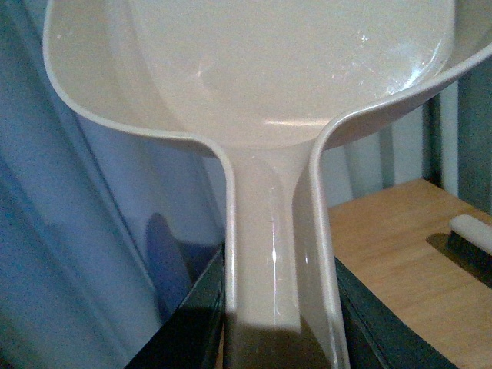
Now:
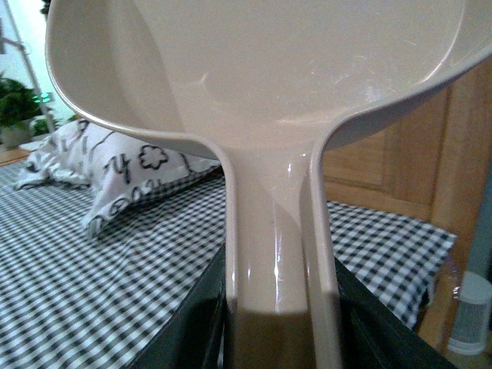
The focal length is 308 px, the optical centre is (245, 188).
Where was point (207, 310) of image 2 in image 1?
on the gripper
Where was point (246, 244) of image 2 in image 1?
moved
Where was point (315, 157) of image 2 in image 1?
moved
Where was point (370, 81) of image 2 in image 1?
moved
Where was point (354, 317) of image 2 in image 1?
on the gripper
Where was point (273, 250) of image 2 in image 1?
moved
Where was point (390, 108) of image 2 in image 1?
on the gripper
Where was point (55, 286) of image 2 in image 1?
out of view
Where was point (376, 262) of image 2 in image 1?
out of view
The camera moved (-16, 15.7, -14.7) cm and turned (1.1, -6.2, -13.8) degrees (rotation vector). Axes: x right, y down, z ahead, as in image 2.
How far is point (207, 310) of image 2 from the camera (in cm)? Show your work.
Same point in image 1: it moves with the camera, so can't triangulate
Estimated depth ≈ 7.0 cm
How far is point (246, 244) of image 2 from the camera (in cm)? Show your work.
Same point in image 1: it moved, so can't triangulate
Estimated depth ≈ 8.6 cm
